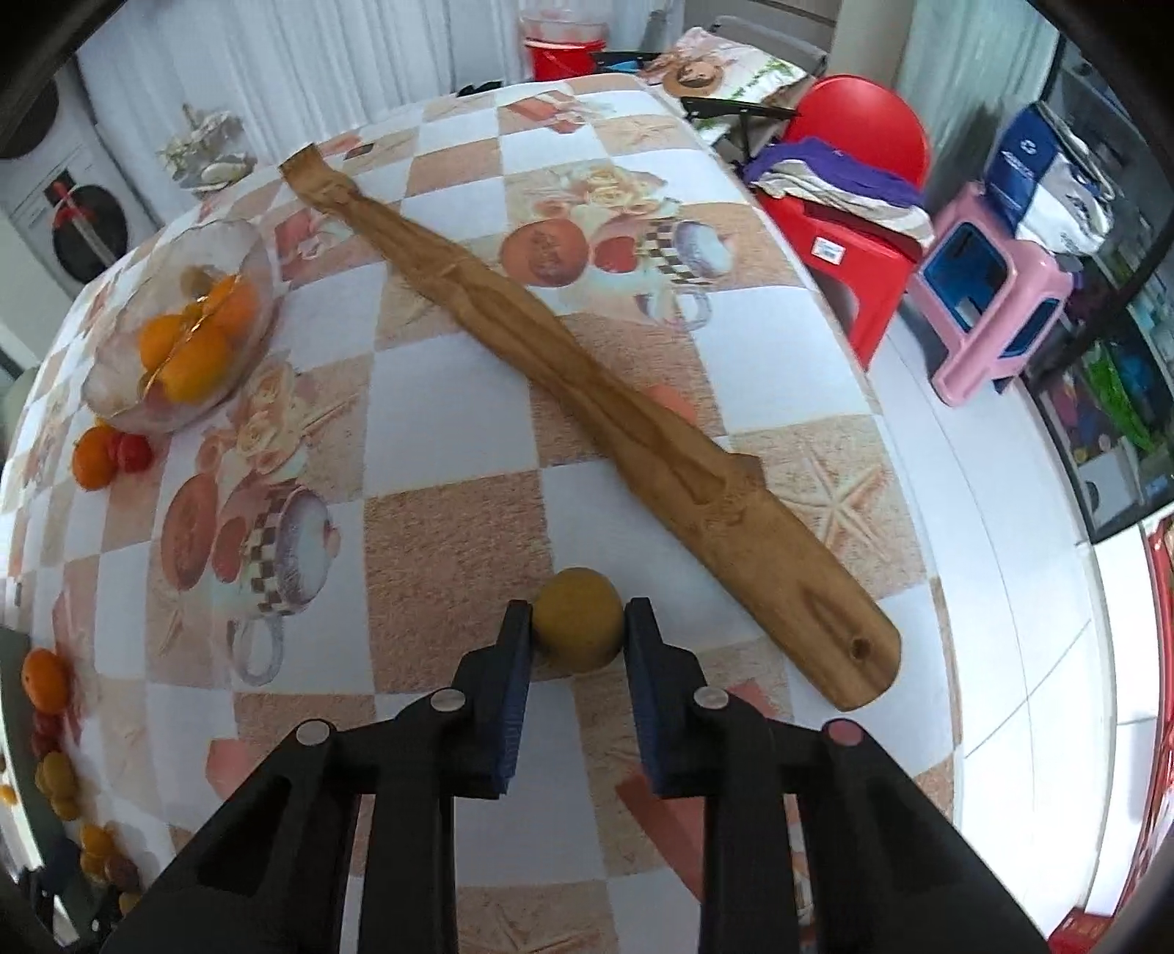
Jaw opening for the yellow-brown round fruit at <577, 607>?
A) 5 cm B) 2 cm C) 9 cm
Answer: B
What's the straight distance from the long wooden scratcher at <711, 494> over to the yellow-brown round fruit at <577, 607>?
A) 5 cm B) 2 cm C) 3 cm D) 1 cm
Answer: A
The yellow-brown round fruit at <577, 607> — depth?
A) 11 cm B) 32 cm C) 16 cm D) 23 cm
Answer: A
